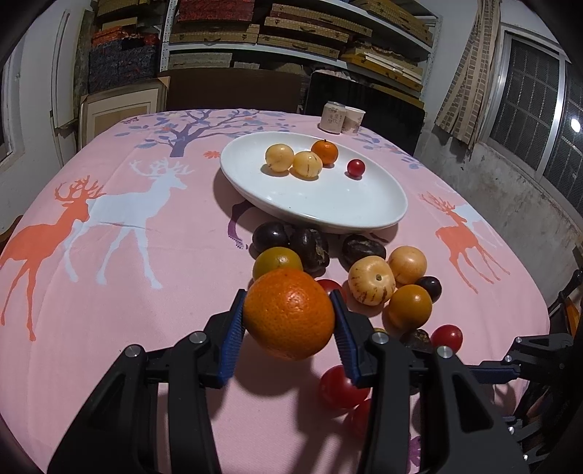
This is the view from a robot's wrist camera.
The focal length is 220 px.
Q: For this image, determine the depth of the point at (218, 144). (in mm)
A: 370 mm
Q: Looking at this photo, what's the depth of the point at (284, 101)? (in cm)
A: 122.2 cm
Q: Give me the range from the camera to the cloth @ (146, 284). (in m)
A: 0.145 m
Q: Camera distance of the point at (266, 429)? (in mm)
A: 93 mm
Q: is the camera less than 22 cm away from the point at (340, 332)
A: yes
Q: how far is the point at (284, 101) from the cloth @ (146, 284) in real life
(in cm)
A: 141.1 cm
